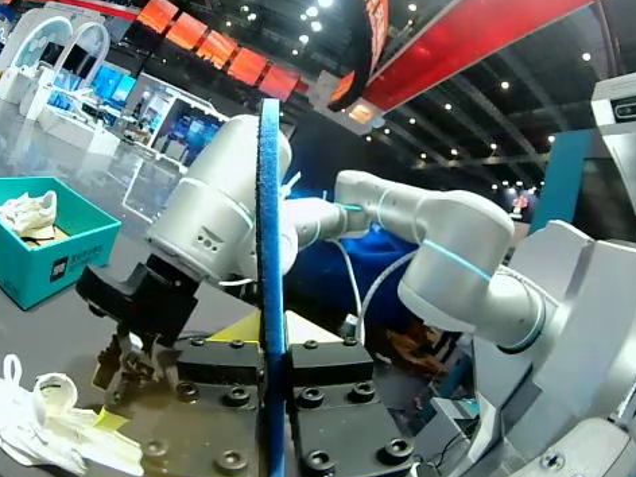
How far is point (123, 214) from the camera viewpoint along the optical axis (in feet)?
9.848

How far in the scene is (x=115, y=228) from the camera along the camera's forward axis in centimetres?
61.2

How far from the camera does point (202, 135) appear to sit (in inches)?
244.97

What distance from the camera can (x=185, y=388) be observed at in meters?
0.073

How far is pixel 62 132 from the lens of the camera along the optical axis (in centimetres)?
318.5

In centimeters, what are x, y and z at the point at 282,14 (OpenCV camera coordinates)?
(-64.9, -486.3, 478.0)

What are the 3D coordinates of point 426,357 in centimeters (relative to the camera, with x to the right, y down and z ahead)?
(132.9, 145.7, 307.2)

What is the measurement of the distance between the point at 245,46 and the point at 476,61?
5.519 m

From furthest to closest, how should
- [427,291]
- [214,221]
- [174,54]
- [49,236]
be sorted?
[174,54] → [49,236] → [427,291] → [214,221]

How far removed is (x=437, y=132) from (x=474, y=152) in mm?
1233

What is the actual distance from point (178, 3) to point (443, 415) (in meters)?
8.850

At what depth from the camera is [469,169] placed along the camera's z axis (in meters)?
7.109

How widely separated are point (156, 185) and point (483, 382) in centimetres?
558.8

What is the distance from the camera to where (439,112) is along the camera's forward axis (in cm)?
614.5

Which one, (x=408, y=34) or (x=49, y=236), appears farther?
(x=408, y=34)

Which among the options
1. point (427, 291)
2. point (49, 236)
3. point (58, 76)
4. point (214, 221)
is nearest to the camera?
point (214, 221)

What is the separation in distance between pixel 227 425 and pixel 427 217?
386mm

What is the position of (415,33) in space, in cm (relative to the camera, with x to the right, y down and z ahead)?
(197.2, -374.0, 410.2)

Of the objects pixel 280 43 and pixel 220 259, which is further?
pixel 280 43

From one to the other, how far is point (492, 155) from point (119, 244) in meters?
8.014

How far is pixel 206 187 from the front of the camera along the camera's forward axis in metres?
0.254

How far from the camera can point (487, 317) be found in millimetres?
348

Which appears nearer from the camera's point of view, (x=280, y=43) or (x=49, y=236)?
(x=49, y=236)
